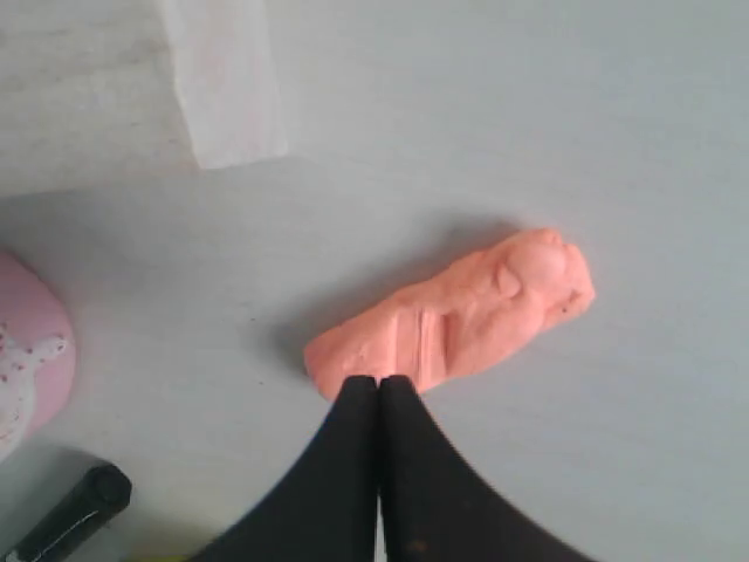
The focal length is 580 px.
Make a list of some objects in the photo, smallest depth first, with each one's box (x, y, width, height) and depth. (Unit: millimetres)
white paper strip: [157, 0, 130, 169], 114 mm
orange modeling clay: [304, 228, 291, 172], 153 mm
pink round container: [0, 251, 76, 210], 163 mm

